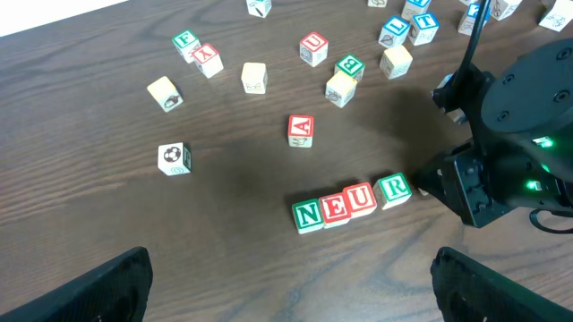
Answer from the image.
Operator: Do I correct left or right to get aligned with the block near (x=313, y=43)?
Robot: right
Operator: Tell me how much farther the gripper must advance to line up with the block near (x=313, y=43).
Robot: 37.0 centimeters
Operator: How far forward is the white cube near (x=395, y=28), measured from the fingertips along where the gripper points?
Robot: 38.7 centimeters
Operator: Does the white cube near (x=395, y=28) appear on the right-hand side relative to the gripper?
Robot: yes
